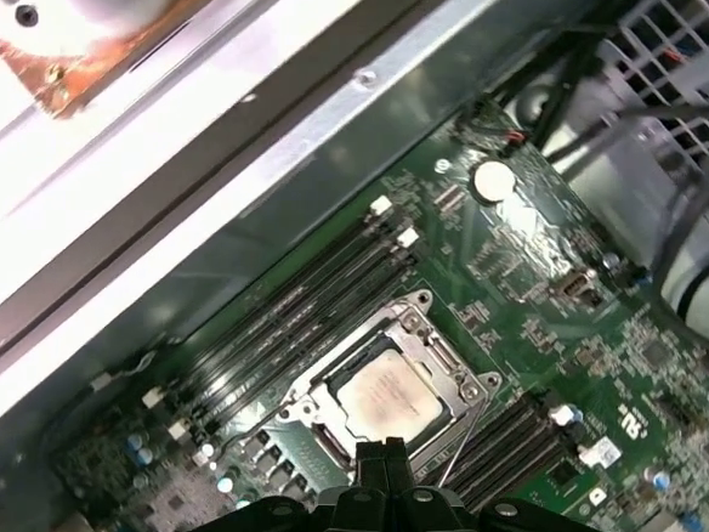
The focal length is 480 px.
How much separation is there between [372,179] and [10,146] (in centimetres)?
21.4

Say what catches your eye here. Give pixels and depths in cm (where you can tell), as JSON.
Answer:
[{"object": "thin wire locking lever", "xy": [455, 454]}, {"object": "cpu cover", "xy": [444, 368], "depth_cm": 24.3}]

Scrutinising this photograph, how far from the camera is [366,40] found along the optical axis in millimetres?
102

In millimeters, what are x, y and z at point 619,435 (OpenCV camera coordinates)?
(138, 88, 247)

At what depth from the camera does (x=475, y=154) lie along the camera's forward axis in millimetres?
253

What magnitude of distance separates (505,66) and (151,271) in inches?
8.51

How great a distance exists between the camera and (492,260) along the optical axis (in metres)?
0.251

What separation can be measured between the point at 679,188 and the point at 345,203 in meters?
0.186

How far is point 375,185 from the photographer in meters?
0.253

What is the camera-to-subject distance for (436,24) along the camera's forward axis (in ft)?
0.337

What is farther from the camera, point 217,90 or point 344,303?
point 217,90

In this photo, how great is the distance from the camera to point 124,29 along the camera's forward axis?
0.266 metres

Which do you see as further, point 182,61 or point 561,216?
point 182,61

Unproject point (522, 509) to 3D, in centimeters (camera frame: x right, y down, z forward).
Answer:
(3.8, 5.4, 10.6)

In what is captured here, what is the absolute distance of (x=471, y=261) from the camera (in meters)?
0.251

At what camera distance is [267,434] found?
0.249 m

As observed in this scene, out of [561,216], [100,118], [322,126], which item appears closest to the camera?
[322,126]

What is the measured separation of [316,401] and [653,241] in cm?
20.2
